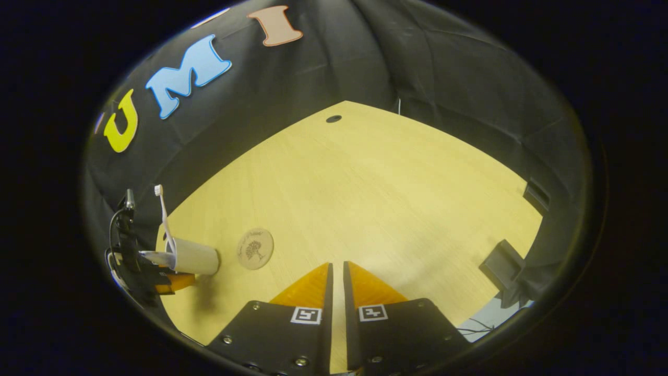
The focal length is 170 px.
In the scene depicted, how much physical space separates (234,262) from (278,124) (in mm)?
570

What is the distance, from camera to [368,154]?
33.5cm

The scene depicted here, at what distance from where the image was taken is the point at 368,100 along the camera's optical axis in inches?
25.45

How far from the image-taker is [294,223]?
28.7cm

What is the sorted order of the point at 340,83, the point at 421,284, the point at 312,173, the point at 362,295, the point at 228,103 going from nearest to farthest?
the point at 362,295 → the point at 421,284 → the point at 312,173 → the point at 228,103 → the point at 340,83

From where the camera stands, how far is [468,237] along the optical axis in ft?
0.533

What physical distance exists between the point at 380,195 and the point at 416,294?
173mm

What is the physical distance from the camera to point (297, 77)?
456mm

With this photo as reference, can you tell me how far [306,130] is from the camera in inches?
20.47

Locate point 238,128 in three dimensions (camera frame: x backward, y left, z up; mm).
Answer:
(-514, 334, 315)

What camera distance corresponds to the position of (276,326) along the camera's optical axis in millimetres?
57

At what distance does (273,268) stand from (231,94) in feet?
1.991

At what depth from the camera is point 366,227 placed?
234 mm

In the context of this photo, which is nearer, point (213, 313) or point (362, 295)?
point (362, 295)

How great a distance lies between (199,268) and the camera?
0.759 ft

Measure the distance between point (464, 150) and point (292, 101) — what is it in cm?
58.9

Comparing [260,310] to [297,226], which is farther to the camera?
[297,226]

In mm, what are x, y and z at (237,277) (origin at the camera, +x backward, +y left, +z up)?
(-246, 163, -147)

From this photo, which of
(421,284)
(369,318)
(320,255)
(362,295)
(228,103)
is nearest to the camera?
(369,318)

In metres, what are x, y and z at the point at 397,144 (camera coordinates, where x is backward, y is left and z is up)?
(-0.326, -0.145, 0.144)

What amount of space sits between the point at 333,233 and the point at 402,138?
0.912 feet

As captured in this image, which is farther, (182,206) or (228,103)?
(182,206)

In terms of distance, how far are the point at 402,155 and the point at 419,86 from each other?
48.5 centimetres
